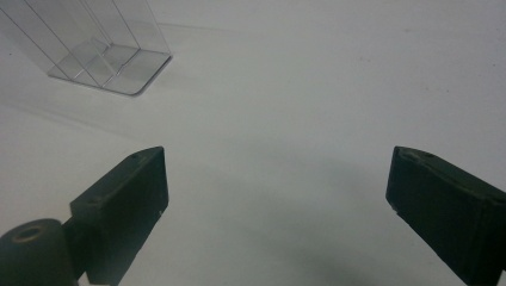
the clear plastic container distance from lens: 27.2 centimeters
